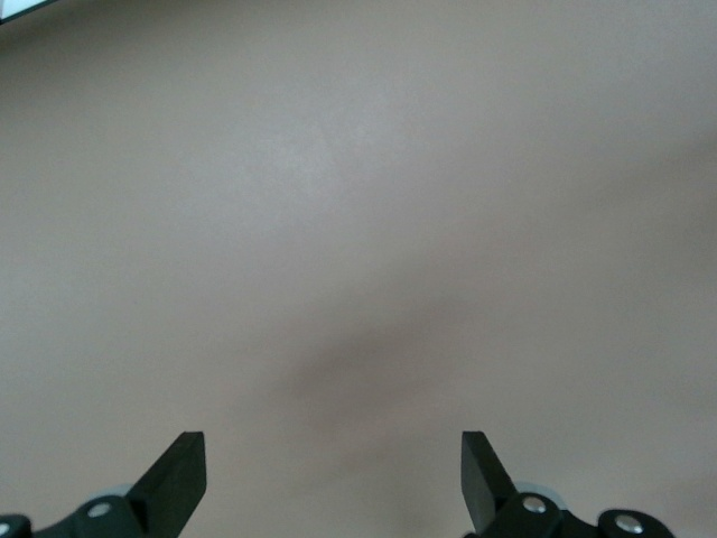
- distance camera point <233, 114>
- 54.5 centimetres
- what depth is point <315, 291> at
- 58.4 centimetres
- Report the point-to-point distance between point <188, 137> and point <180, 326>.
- 24.7 centimetres
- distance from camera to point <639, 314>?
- 61.0 centimetres
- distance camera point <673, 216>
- 59.2 centimetres
